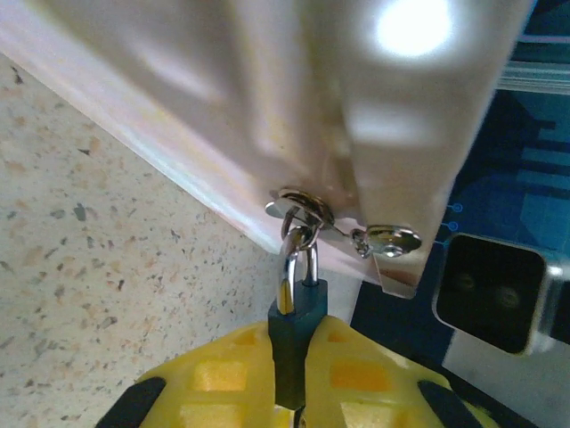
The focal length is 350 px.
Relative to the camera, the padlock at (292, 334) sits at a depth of 7.8 cm.
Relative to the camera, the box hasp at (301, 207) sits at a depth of 9.0 cm.
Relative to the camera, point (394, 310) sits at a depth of 66.2 cm.
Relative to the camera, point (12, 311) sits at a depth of 8.1 cm.
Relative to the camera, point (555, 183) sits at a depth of 61.4 cm.
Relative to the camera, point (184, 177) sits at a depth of 11.3 cm.
